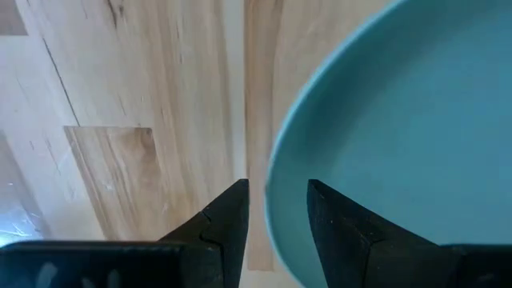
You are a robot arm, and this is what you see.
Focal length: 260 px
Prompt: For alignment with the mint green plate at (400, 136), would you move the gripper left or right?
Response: Right.

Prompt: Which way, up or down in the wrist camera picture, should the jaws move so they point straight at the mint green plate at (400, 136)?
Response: Up.

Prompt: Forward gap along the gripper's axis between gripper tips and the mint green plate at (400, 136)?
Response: 0.017m.

